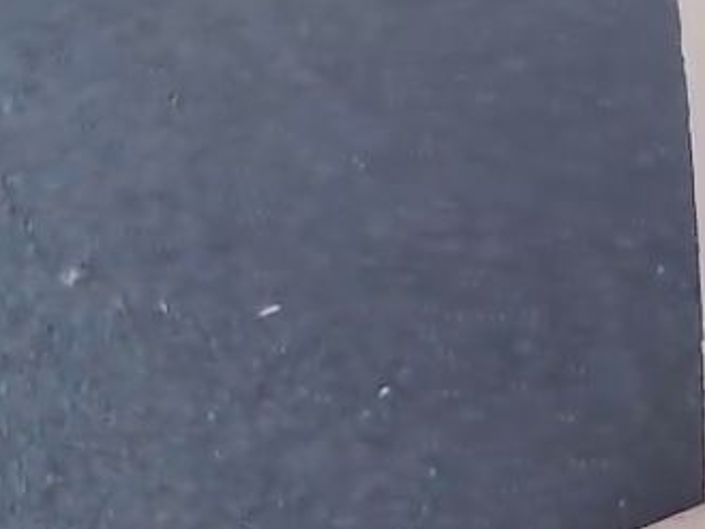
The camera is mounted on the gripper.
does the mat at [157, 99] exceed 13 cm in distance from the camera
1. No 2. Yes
2.

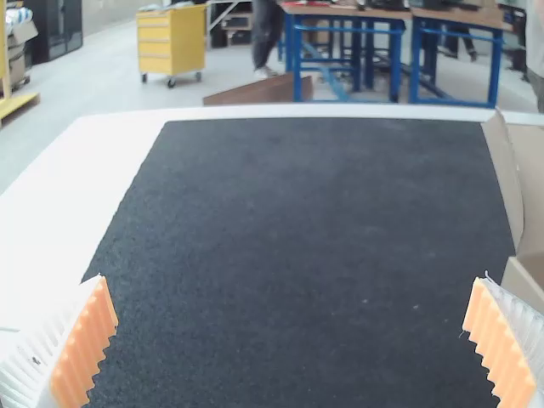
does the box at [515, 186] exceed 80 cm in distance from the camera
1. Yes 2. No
2.

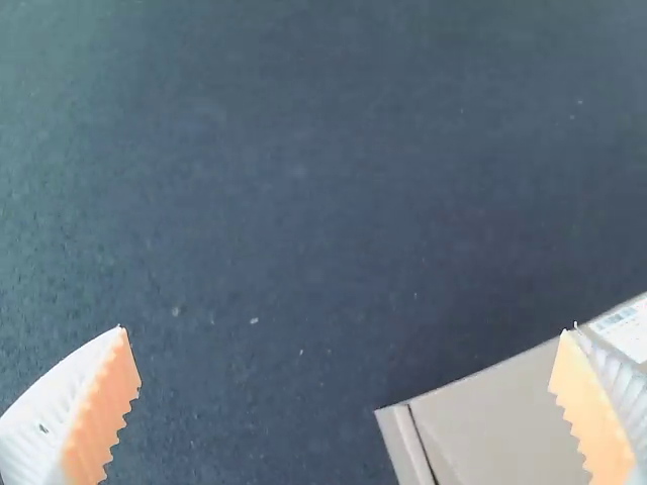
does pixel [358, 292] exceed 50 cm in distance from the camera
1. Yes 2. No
2.

